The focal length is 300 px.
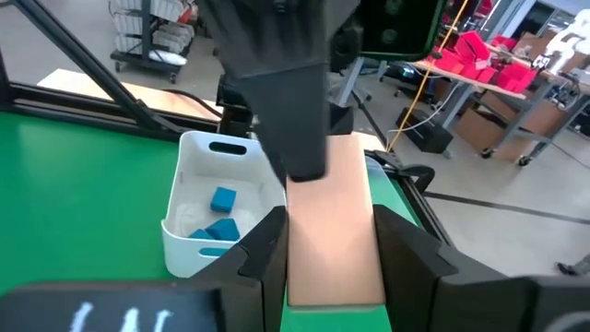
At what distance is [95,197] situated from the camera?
38.0 cm

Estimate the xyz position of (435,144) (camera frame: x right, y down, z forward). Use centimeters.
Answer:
(132.9, -22.4, 282.0)

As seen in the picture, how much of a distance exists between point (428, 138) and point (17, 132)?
2897 mm

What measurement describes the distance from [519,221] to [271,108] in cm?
293.1

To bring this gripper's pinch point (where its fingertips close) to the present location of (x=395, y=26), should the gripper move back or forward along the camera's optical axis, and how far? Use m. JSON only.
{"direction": "forward", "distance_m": 0.050}

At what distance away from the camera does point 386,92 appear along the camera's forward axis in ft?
12.765

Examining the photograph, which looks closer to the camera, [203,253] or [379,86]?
[203,253]

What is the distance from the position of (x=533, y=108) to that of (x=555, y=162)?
1.432 metres

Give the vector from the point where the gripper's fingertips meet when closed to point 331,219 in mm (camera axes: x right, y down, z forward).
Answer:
(1, -2, -12)

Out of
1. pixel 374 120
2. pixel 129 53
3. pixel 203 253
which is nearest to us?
pixel 203 253

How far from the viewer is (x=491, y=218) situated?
88.98 inches

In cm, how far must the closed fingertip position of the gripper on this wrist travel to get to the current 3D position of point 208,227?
31.4

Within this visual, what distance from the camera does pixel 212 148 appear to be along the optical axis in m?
0.447

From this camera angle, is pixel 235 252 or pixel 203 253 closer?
pixel 235 252

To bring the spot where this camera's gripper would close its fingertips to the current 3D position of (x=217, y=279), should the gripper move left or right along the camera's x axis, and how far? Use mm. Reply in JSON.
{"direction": "left", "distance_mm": 26}

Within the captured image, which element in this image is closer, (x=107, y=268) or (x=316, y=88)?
(x=316, y=88)

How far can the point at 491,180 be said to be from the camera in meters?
2.810

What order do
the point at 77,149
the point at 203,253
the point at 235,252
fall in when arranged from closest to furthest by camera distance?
the point at 235,252
the point at 203,253
the point at 77,149

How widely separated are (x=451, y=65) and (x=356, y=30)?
2583 millimetres

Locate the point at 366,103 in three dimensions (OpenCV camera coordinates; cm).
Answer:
(78.8, -72.0, 333.5)

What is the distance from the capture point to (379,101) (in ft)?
11.539

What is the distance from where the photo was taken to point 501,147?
3.131 m

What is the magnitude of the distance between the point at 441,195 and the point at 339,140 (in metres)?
2.468

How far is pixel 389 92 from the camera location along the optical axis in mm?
3931

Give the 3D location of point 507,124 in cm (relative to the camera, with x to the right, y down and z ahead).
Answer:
(219.3, -45.5, 305.0)

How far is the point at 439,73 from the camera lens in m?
2.279

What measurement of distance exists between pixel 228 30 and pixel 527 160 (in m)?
4.200
